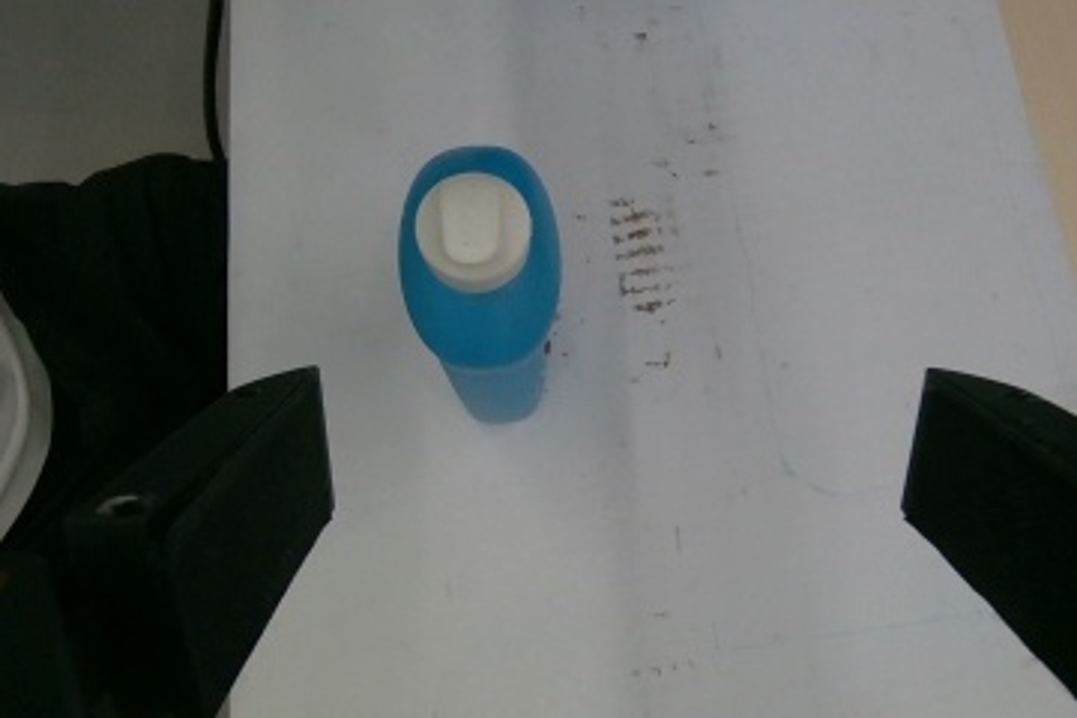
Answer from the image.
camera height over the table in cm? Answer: 36.0 cm
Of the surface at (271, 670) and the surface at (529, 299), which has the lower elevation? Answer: the surface at (271, 670)
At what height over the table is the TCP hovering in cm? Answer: 25.0 cm
